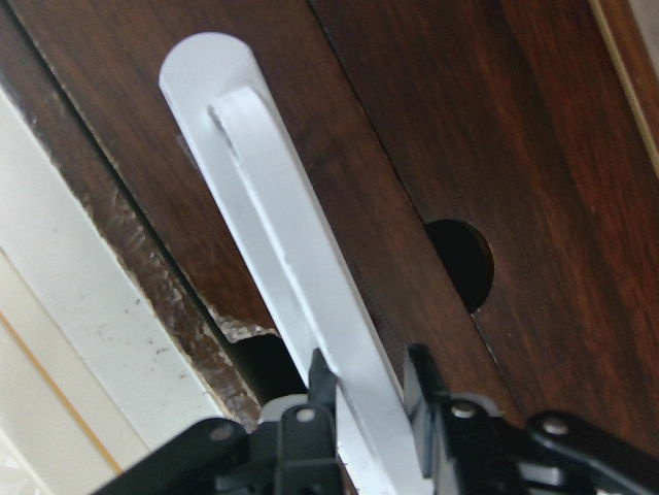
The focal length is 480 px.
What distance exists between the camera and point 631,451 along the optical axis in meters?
0.094

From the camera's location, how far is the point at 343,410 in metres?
0.142

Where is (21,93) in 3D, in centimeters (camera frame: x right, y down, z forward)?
(-9.3, -4.5, 14.1)

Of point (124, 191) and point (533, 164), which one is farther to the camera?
point (533, 164)

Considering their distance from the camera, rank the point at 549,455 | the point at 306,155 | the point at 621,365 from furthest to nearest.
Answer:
the point at 621,365 > the point at 306,155 > the point at 549,455

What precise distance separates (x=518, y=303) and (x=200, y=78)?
0.449ft

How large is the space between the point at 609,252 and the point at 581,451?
0.119m

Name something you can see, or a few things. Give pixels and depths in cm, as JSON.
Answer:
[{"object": "drawer", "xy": [411, 124], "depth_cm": 16.7}]

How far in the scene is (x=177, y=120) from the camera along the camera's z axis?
0.466 feet

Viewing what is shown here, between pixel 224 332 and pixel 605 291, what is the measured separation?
0.486 feet

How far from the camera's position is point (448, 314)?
7.00 inches

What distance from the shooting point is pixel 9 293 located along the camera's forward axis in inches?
5.95

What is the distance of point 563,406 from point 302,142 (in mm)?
147

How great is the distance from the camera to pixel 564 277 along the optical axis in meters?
0.187

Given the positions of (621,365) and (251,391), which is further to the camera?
(621,365)

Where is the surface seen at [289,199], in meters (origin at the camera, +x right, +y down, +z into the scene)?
(-0.013, -0.012, 0.129)

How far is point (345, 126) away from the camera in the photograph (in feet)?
0.533

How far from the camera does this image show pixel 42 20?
14.0 centimetres
